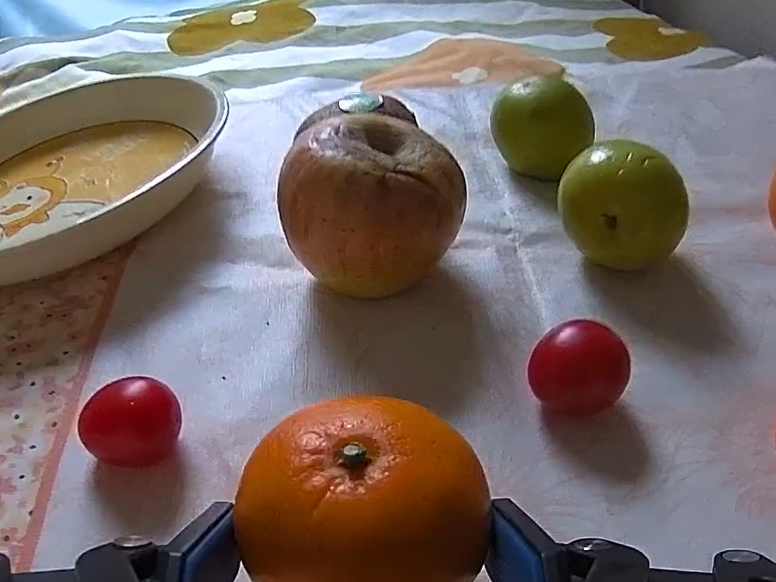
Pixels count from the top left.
### Which is the smaller object in reality, the large orange near (364, 516) or the wrinkled apple near (371, 202)?
the large orange

### Down or up in the picture: which way must the large orange near (364, 516) go to end up at the wrinkled apple near (371, 202)?
up

### Measured from the oval dish near (59, 184), is the large orange near (364, 516) up or down in the camera frame?
down

### Horizontal direction for moving the oval dish near (59, 184) to the wrinkled apple near (371, 202)? (left/right)
right

### hey, in this photo is the oval dish near (59, 184) on the left or right side of the large orange near (364, 516)?
left

### Depth from the camera, the wrinkled apple near (371, 202) as reference: is the large orange near (364, 516) closer or farther?
closer

